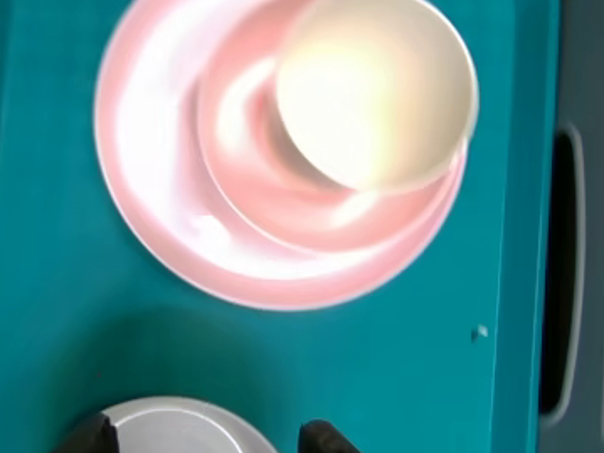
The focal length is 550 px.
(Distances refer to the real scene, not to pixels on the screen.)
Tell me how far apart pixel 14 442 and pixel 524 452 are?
0.852 feet

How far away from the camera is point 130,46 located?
26.0 centimetres

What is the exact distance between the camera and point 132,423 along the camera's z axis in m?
0.248

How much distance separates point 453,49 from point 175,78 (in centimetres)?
13.3

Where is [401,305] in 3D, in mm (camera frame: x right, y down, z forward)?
(51, 42, 301)

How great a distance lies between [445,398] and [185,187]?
0.177 metres

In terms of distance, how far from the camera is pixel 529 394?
11.85 inches

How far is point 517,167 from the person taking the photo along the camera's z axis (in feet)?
1.049

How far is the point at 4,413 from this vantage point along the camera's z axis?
0.246 meters

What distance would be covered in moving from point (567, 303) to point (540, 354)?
3.0 cm

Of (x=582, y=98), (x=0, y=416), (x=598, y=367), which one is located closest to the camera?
(x=0, y=416)

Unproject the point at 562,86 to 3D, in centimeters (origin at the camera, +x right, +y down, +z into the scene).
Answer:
(13.5, -7.3, 31.6)

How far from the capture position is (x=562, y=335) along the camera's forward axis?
0.294 m

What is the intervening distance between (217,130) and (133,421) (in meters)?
0.147

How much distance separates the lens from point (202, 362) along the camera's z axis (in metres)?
0.273

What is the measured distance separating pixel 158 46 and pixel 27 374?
0.177m

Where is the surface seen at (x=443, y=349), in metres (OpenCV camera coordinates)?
(0.074, 0.066, 0.305)

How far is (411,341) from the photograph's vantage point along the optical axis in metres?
0.301

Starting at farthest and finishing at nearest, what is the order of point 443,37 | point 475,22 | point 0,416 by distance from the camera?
point 475,22, point 0,416, point 443,37

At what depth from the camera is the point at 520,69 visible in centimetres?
32.5

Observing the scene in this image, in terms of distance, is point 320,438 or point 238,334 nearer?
point 320,438

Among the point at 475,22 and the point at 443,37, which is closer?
the point at 443,37

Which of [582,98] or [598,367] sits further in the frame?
[582,98]
